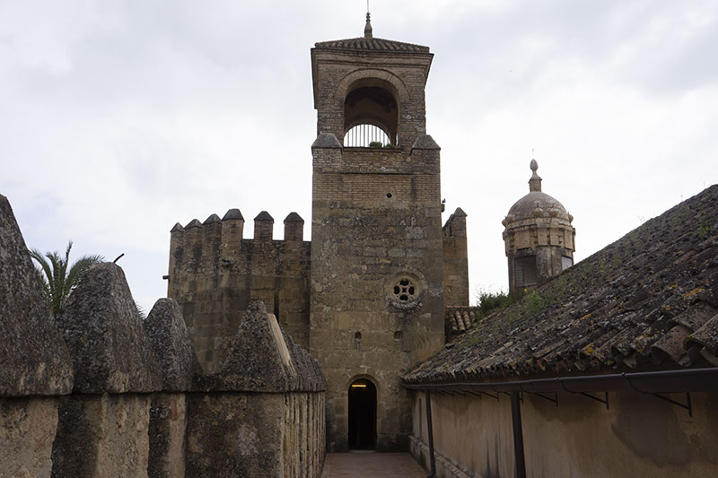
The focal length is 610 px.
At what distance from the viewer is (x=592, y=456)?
5.11m

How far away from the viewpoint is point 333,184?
53.2ft

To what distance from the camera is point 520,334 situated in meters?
8.55

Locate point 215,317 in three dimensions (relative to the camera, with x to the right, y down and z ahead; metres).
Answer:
(-3.90, 2.15, 16.52)

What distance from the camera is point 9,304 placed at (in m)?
2.13

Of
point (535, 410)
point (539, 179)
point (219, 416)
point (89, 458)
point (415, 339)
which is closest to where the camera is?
point (89, 458)

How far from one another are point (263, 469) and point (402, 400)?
11.3 m

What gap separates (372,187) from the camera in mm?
16266

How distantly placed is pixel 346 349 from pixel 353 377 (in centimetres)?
71

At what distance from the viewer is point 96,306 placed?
2.94 m

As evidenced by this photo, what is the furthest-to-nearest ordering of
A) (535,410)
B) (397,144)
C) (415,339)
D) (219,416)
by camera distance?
(397,144)
(415,339)
(535,410)
(219,416)

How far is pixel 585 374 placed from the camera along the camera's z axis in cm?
450

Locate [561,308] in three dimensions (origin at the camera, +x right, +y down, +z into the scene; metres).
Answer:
(2.77, 0.96, 8.30)

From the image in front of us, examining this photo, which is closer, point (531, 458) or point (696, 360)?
point (696, 360)

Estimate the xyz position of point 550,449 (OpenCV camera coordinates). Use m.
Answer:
(1.95, 2.14, 6.15)

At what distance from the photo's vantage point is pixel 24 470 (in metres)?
2.18

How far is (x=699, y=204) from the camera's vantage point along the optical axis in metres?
8.74

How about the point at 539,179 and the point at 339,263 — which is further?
the point at 539,179

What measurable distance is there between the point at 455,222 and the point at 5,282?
54.1ft

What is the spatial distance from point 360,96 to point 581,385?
15.7 meters

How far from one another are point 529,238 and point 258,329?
744 inches

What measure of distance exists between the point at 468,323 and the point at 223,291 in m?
6.70
